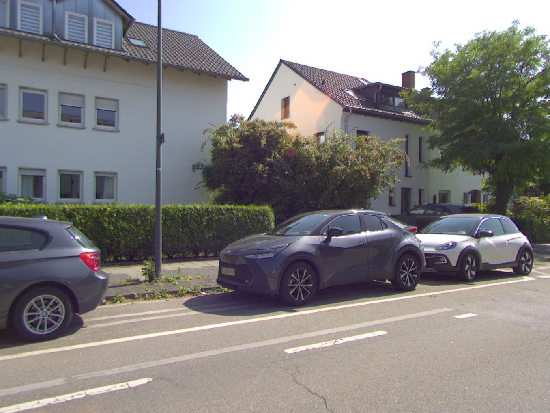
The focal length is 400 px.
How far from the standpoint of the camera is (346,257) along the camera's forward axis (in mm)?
7215

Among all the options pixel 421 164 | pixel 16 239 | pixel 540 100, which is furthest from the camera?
pixel 421 164

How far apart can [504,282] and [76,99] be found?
662 inches

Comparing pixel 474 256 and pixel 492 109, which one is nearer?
pixel 474 256

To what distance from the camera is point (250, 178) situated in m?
14.0

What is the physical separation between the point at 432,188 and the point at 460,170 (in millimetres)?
3625

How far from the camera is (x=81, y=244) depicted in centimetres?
490

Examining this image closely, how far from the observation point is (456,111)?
19.8m

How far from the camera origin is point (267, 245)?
6.34 metres

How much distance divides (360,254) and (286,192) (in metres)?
13.1

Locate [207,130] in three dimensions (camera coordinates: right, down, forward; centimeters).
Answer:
(-281, -304, 1642)

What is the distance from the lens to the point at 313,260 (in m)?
6.76

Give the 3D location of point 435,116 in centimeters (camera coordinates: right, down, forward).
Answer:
(918, -499, 2357)

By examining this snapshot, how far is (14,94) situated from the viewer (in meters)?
13.3

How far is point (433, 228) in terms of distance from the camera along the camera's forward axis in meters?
9.60

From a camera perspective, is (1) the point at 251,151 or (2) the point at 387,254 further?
(1) the point at 251,151

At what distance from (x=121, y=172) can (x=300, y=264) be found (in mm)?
11056

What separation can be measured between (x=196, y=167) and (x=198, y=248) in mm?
6892

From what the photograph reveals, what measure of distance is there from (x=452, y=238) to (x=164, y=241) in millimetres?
7077

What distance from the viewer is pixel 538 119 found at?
18316 mm

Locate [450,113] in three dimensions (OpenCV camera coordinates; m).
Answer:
(8.41, -4.33, 19.76)

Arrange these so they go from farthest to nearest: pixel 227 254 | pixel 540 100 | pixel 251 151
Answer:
pixel 540 100
pixel 251 151
pixel 227 254

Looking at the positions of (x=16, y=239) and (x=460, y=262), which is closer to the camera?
(x=16, y=239)
